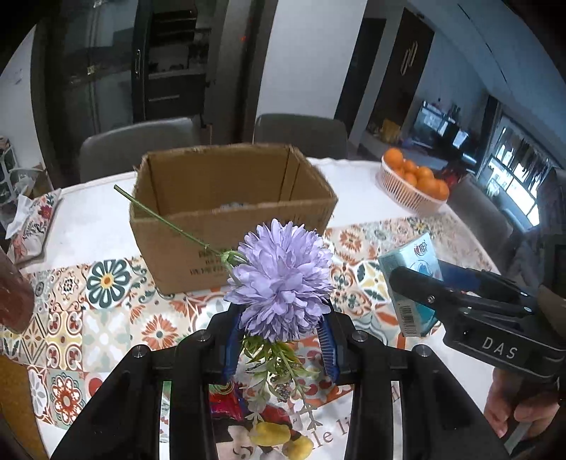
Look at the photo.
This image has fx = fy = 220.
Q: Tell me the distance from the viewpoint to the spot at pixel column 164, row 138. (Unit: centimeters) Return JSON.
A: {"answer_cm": 48.1}
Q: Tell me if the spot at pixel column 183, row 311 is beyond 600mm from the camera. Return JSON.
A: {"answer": false}
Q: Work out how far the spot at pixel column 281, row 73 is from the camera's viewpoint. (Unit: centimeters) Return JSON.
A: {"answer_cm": 105.2}
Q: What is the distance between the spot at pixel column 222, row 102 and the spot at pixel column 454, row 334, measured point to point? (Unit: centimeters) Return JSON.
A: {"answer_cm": 166.8}
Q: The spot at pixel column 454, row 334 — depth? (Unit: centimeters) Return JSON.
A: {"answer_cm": 7.0}
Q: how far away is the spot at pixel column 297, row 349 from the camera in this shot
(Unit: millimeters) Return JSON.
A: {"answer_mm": 269}
